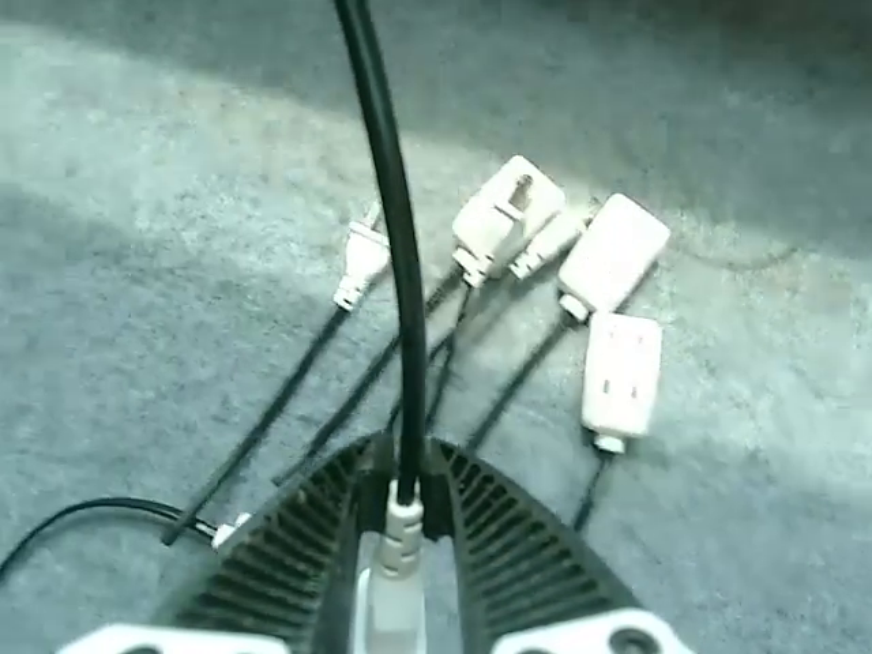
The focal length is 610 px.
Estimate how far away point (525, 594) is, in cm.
8.4
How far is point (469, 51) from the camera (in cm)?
31.3
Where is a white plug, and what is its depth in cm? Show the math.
Location: (621, 367)
Edge pixels: (613, 451), (628, 317)
Span in the image = √((628 − 613)² + (451 − 317)²) = 135 px
Physical span ≈ 5.9 cm
Depth = focal length × physical span / span in the image = 610 × 5.9 / 135 = 26.7 cm
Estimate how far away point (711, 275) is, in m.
0.290
